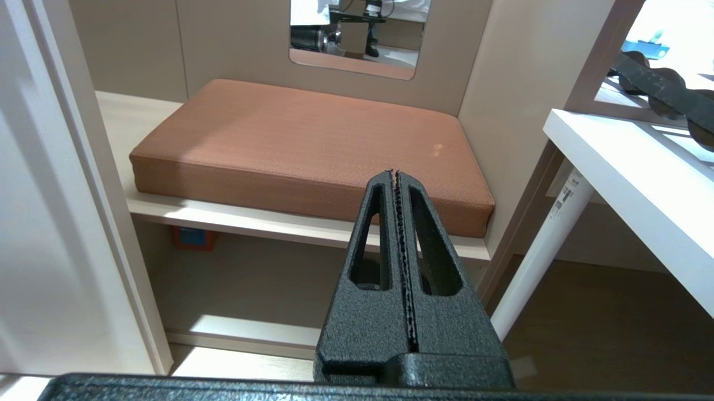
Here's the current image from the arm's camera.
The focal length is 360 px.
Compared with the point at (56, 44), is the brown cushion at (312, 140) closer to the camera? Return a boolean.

false

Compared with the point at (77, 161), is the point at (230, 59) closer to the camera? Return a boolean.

false

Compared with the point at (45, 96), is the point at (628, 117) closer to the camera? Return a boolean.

false

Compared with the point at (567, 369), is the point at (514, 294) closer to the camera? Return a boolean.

true

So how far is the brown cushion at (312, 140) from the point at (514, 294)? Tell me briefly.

Approximately 49 centimetres.

